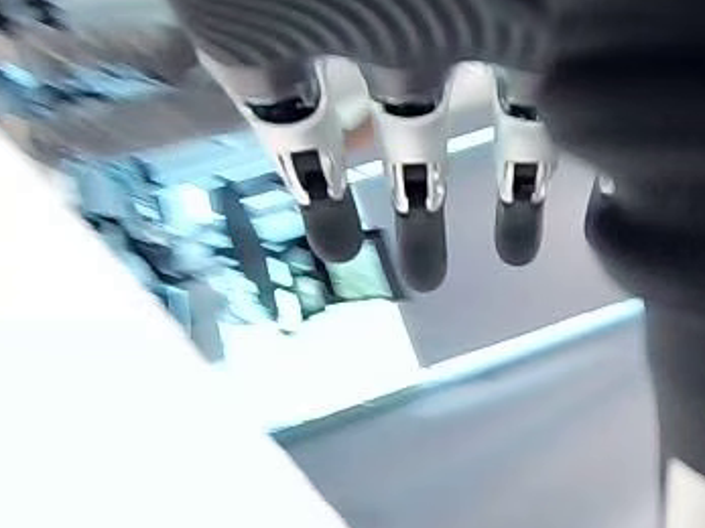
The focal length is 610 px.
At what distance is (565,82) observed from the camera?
0.185ft

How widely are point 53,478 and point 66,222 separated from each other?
6.3cm

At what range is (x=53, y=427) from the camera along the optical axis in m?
0.132

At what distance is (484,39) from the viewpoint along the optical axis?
73 mm

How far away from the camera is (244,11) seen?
0.297 feet

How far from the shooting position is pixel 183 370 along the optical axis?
0.519ft

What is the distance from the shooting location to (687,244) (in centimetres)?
5.1

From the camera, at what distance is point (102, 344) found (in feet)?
0.483

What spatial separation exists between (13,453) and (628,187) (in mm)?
120

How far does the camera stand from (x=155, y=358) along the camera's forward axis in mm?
154

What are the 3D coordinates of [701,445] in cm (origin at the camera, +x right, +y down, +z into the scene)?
(3.6, 1.9, 5.7)

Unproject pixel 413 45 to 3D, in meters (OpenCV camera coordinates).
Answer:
(0.008, -0.027, 0.082)

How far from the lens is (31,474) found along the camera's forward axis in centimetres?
12.6

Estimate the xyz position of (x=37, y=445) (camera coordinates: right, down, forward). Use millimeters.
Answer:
(-58, 35, 129)

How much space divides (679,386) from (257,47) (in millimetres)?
74

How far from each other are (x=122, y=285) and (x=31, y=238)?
20 millimetres
